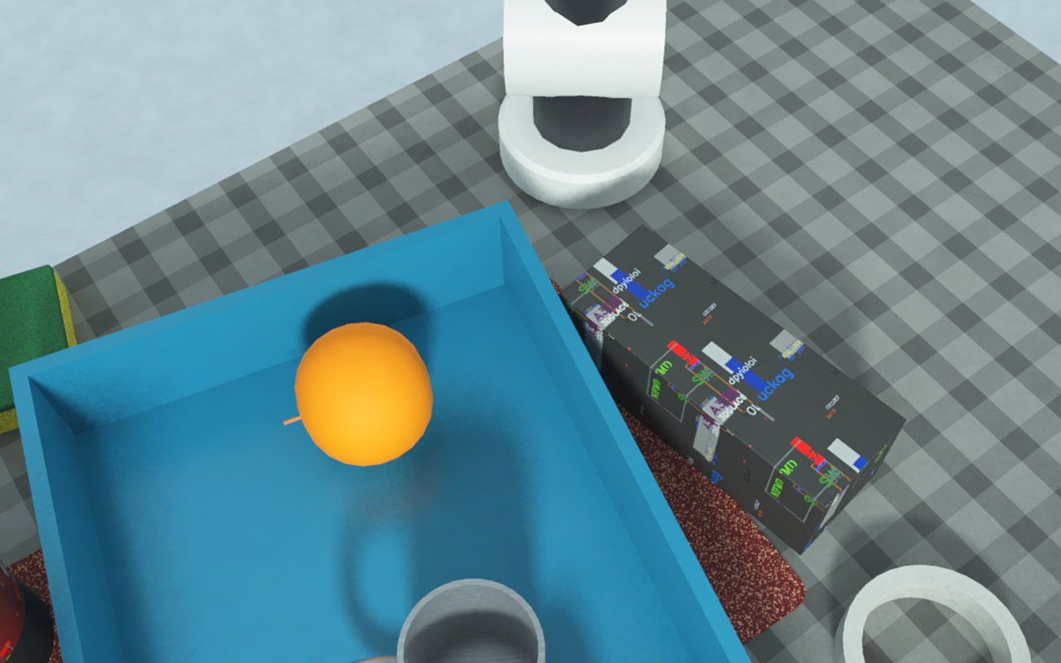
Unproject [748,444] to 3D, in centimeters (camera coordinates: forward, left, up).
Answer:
(58.4, -11.6, -6.0)

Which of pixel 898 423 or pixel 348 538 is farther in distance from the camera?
pixel 348 538

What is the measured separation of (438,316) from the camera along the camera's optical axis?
0.712 m

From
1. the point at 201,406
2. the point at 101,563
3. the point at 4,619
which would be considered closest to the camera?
the point at 4,619

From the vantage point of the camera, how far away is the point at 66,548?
22.17 inches

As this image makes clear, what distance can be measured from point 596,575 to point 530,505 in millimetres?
56

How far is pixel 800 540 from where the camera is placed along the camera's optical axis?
1.996ft

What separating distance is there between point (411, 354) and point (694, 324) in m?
0.161

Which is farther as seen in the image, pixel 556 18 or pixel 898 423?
pixel 556 18

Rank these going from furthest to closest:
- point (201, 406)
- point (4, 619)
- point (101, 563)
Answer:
point (201, 406) > point (101, 563) > point (4, 619)

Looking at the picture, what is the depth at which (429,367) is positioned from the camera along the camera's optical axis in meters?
0.691

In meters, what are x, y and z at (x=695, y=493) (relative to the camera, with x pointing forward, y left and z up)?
(0.643, -0.097, -0.095)

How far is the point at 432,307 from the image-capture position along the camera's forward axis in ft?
2.336

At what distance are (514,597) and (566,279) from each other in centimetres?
26.0

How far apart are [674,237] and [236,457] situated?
319mm

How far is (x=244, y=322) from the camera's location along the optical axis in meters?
0.648

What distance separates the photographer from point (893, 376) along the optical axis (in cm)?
68.4

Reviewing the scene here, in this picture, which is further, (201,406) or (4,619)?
(201,406)

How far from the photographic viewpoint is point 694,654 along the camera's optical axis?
22.76 inches

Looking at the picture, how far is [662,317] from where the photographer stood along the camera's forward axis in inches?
24.72

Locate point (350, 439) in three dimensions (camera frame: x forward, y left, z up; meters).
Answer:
(0.601, 0.098, -0.059)

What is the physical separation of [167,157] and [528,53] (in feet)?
3.719

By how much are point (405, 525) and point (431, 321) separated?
14.1cm
